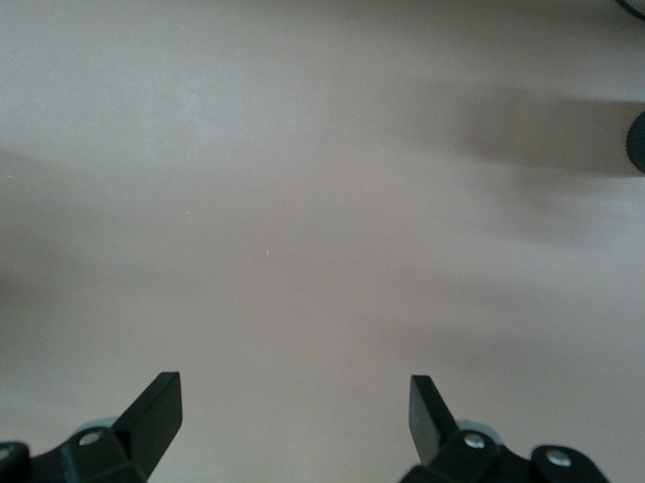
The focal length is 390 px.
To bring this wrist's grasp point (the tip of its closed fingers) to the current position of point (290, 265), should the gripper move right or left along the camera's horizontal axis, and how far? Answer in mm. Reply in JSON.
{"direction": "left", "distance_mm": 39}

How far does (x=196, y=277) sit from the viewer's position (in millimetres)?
585

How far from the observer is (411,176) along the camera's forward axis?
54.1 cm

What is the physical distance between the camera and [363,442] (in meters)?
0.609

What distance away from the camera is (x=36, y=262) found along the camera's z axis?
0.599m

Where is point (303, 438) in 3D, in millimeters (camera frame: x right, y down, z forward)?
(-34, 310, 615)

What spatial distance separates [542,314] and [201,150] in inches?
21.41

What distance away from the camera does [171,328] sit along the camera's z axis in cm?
60.1

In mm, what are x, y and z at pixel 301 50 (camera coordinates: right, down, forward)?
(-31, -260, 524)

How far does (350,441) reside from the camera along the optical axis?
61.0cm

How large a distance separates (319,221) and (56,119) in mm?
412

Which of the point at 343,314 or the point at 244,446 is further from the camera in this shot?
the point at 244,446

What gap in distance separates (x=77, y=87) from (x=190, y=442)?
571 mm

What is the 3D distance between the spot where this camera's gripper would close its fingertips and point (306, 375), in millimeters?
458

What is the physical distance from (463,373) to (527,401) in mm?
107

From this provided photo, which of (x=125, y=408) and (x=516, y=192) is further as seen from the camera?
(x=125, y=408)

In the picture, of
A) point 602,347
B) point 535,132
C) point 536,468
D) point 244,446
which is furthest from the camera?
point 244,446

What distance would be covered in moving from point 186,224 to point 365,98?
312 mm

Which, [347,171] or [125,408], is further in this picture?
[125,408]

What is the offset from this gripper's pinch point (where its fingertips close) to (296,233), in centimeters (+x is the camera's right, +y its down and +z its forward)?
(-3.0, -7.3, 40.0)

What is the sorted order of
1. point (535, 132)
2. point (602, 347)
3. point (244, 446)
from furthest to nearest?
1. point (244, 446)
2. point (602, 347)
3. point (535, 132)

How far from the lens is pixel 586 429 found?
57.9cm

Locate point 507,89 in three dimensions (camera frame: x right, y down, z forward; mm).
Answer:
(242, -205, 514)

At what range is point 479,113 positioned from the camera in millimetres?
521

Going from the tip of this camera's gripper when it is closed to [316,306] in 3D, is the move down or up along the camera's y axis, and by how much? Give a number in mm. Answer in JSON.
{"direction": "down", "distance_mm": 34}

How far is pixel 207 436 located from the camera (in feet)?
2.057

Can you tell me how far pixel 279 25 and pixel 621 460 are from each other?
80.4 cm
